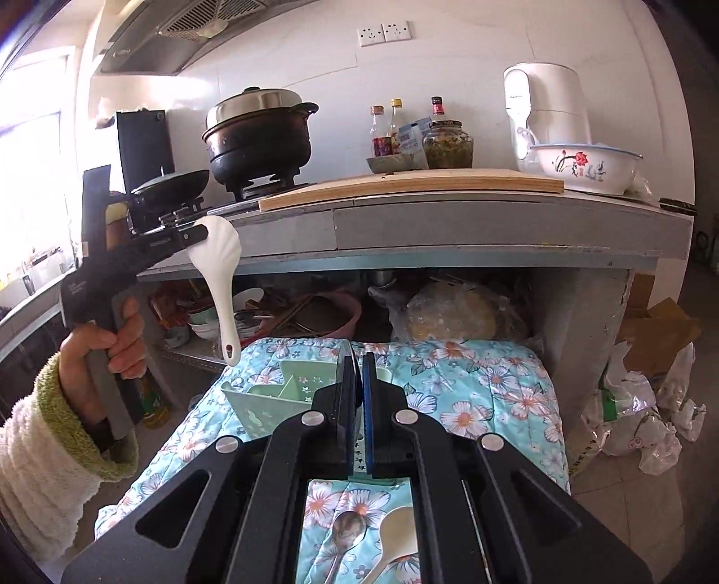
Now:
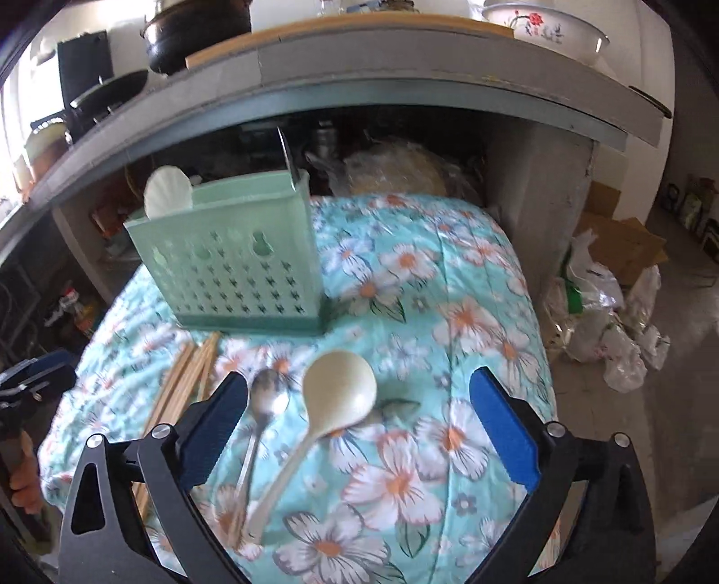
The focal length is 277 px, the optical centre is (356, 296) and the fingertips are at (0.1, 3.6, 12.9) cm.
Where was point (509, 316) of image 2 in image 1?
[542, 464]
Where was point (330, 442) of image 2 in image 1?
[398, 565]
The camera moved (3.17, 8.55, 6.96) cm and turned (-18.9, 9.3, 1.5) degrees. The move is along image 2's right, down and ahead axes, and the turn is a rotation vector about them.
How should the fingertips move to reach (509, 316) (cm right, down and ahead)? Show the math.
Same point in image 1: (542, 464)
Lens distortion: too large to triangulate
Estimated depth: about 24.3 cm
Right of the camera: about 15.1 cm
Down from the camera: about 1.9 cm
Offset = (right, down, depth) - fingertips = (15.1, 1.9, 24.3) - (0.1, 3.6, 12.9) = (15.0, -1.7, 11.4) cm
Is that point where the fingertips would close? no
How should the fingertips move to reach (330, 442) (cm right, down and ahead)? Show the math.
Same point in image 1: (398, 565)
Lens distortion: too large to triangulate
Estimated depth: about 18.5 cm
Right of the camera: about -1.9 cm
Down from the camera: about 10.8 cm
Offset = (right, down, depth) - fingertips = (-1.9, 10.8, 18.5) - (0.1, 3.6, 12.9) = (-2.0, 7.2, 5.6) cm
Is that point where the fingertips would close? no
